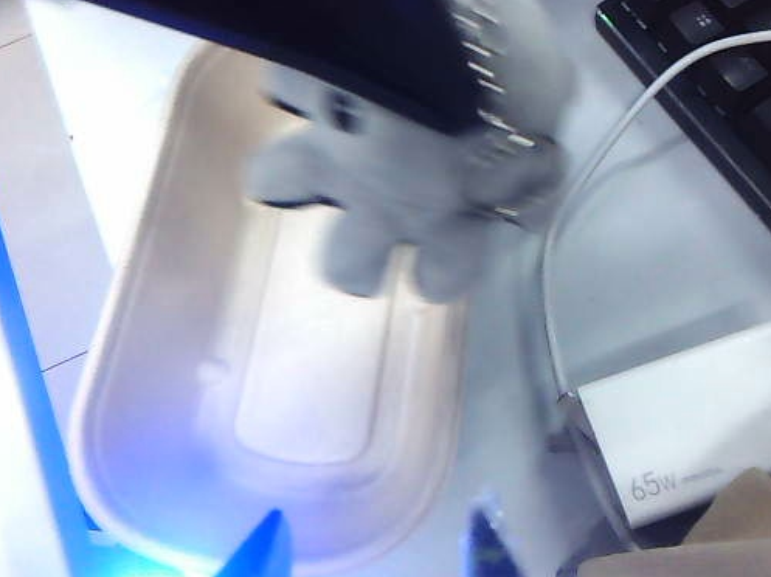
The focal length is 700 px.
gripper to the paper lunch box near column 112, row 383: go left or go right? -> Left!
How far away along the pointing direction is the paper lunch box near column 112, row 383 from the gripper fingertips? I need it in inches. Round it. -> Something like 4 inches.
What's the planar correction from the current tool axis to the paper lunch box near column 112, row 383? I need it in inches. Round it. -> It's 4 inches to the left and 3 inches down.
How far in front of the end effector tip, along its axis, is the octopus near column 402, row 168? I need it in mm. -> About 73 millimeters along the axis.
